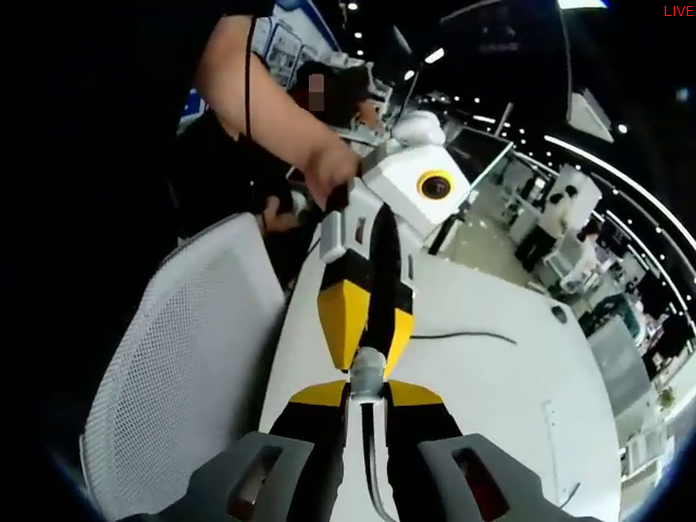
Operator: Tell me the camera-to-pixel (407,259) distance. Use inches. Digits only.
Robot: 7.1
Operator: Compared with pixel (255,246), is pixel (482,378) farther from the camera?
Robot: Yes
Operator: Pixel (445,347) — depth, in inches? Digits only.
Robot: 15.8
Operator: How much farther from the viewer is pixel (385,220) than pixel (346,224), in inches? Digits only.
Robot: 1.8
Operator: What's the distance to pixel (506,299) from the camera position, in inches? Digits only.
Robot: 23.6
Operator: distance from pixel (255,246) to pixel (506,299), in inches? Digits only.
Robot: 26.9
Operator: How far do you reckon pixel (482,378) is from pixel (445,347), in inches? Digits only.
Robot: 4.1
